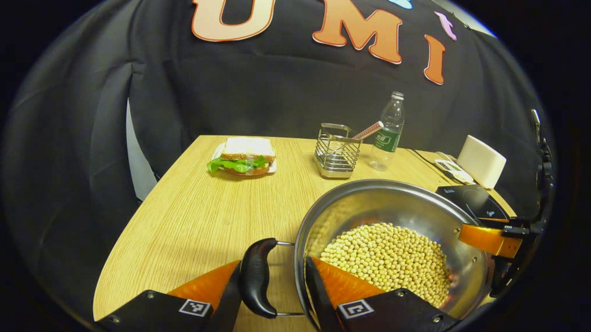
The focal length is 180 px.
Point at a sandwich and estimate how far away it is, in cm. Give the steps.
Pixel: (247, 157)
Endpoints: (220, 154), (275, 158)
Apparent size = sqrt((275 - 220)^2 + (158 - 154)^2) = 55 px
True size ≈ 10.5 cm
Distance = focal length * true size / apparent size = 180 * 10.5 / 55 = 34.4 cm
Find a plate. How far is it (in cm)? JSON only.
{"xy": [270, 171], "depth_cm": 37.4}
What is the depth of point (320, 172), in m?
0.387
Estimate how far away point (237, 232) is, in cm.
23.6
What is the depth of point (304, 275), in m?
0.118
